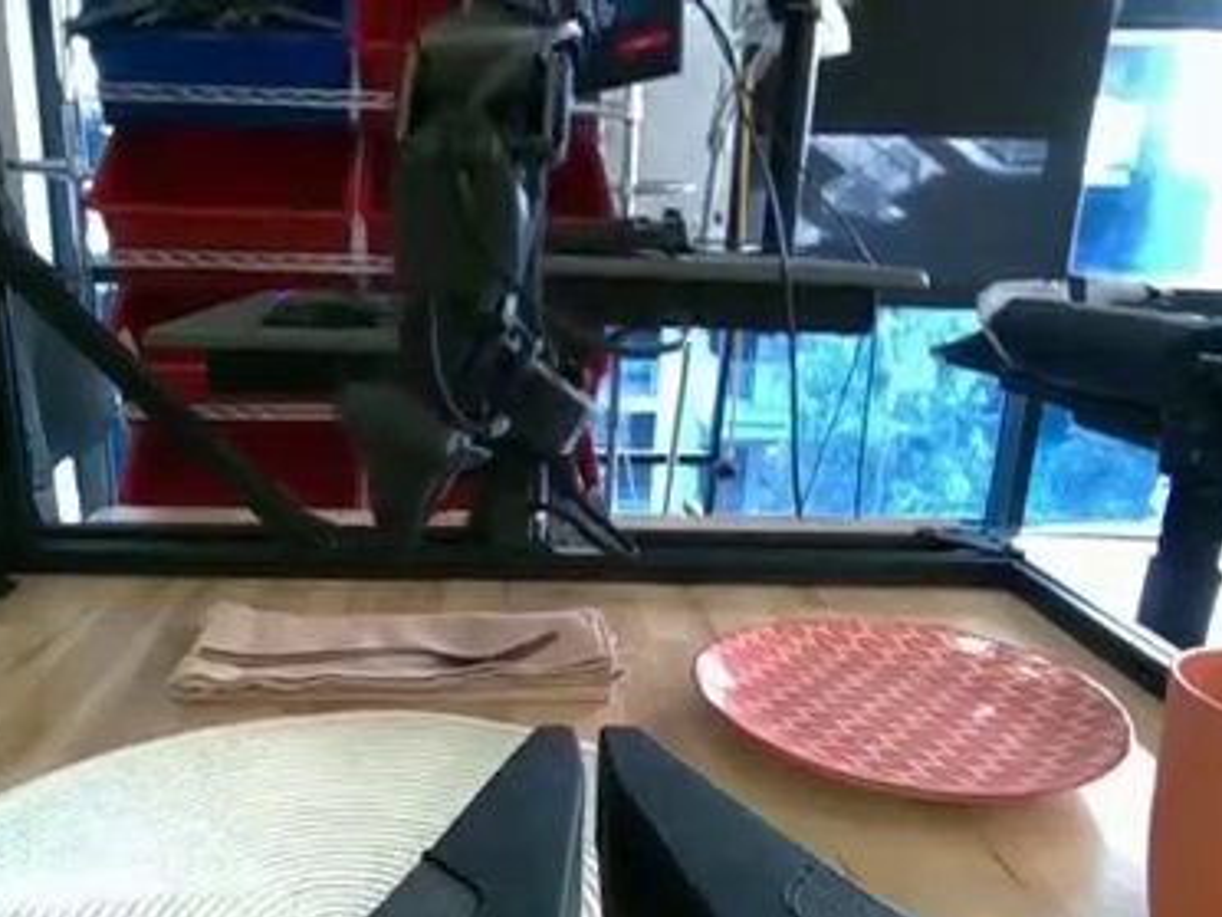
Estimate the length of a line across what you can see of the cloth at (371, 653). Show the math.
True size ≈ 24.0 cm
Edges: (189, 652), (616, 655)
Size in pixels = √((616 − 189)² + (655 − 652)²) = 427 px
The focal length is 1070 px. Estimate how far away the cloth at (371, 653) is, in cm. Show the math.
Depth = focal length × true size / size in pixels = 1070 × 24.0 / 427 = 60.1 cm
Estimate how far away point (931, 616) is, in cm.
71.5
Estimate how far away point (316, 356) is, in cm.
100.6
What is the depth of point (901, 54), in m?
3.160
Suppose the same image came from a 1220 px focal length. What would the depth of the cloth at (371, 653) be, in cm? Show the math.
Depth = focal length × true size / size in pixels = 1220 × 24.0 / 427 = 68.6 cm
